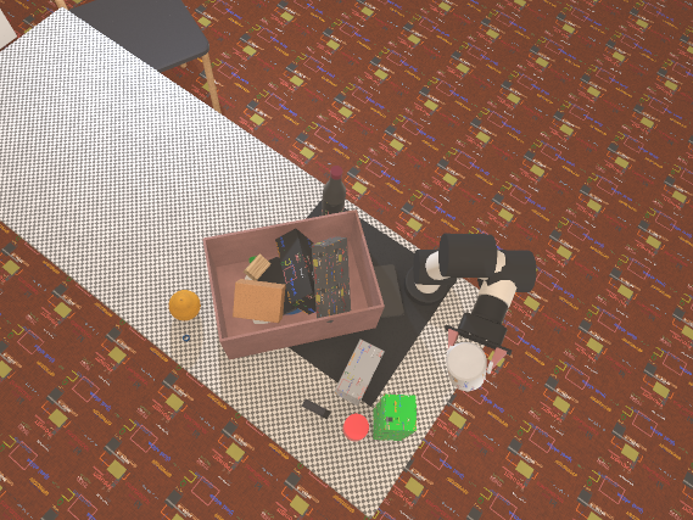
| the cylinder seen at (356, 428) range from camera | 129 centimetres |
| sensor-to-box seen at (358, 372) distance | 131 centimetres |
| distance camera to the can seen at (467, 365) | 102 centimetres |
